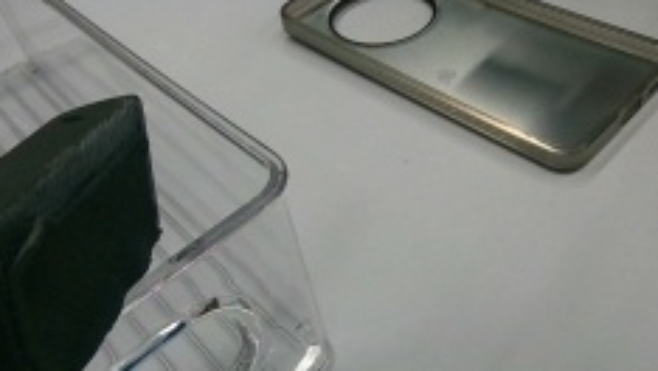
Of point column 226, row 282 and the case near column 482, row 60, the one in front from the camera's view is point column 226, row 282.
Point column 257, row 9 has a depth from the camera of 12.9 inches.
The Euclidean distance from point column 257, row 9 to the case near column 482, row 60 measures 5.2 inches.
The actual distance between point column 97, row 63 and point column 350, row 200 is close to 4.1 inches.
The z-distance from the camera to point column 423, row 192 is 8.5 inches.
